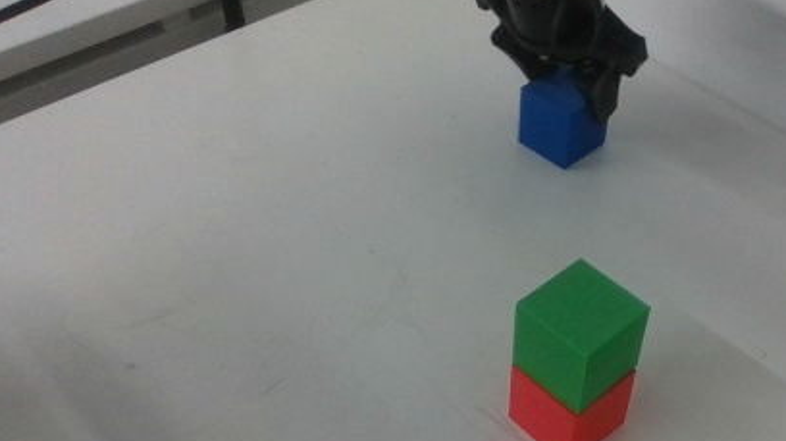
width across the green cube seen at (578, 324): 6.9 cm
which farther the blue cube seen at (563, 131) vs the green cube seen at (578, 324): the blue cube
